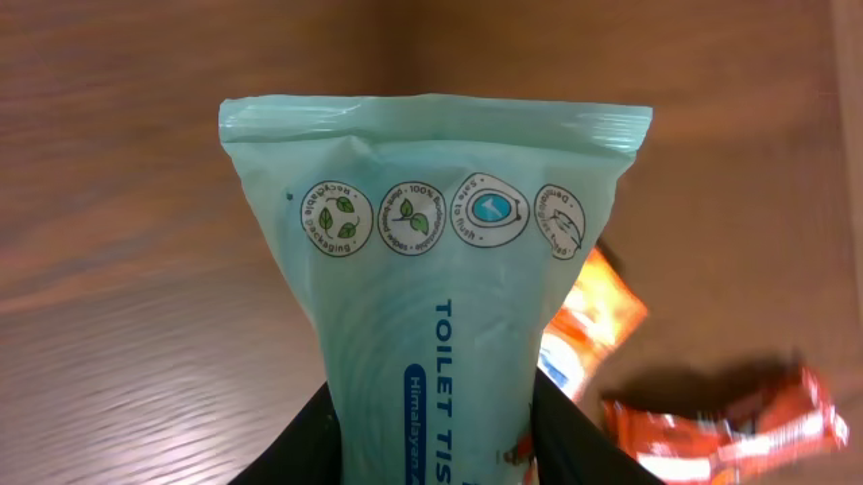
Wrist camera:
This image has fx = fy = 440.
The TCP reaches the mint pouch after a tool-frame translation of 0.1 centimetres to the right, 4.5 centimetres up and 0.4 centimetres forward.
